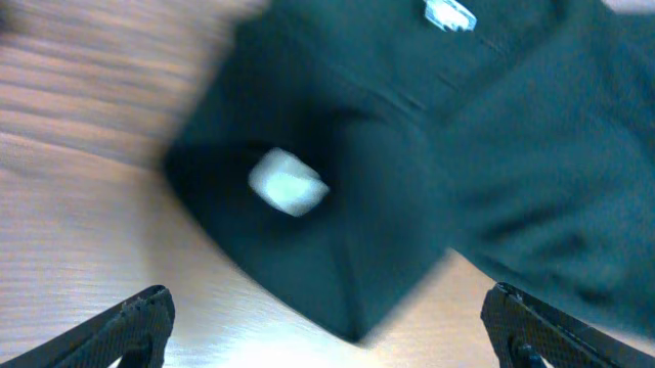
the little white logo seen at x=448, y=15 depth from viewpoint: 247 mm
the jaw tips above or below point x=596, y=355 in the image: Above
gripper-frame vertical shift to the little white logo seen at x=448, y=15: 77 mm up
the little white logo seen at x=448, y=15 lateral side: Right
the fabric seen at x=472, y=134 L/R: Right
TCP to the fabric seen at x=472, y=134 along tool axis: 166 mm
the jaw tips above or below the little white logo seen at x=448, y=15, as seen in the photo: Below
